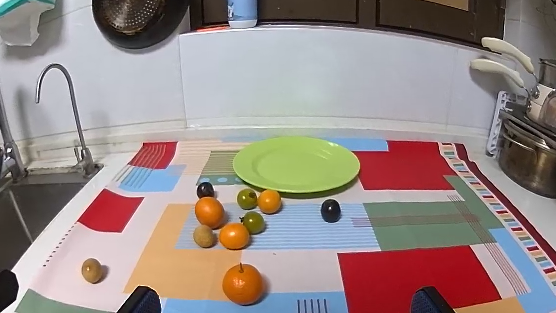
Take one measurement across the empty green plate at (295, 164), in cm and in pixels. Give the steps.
True span: about 22.0 cm
Opposite edges: (232, 162), (359, 168)
Span in pixels = sqrt((359 - 232)^2 + (168 - 162)^2) = 127 px
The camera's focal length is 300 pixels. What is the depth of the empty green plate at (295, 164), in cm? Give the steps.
Distance from the camera = focal length * true span / span in pixels = 300 * 22.0 / 127 = 52.0 cm
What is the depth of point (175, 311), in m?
0.27
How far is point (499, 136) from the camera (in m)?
0.58
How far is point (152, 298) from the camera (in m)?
0.10
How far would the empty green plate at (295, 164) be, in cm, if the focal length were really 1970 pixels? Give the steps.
Distance from the camera = focal length * true span / span in pixels = 1970 * 22.0 / 127 = 341.3 cm
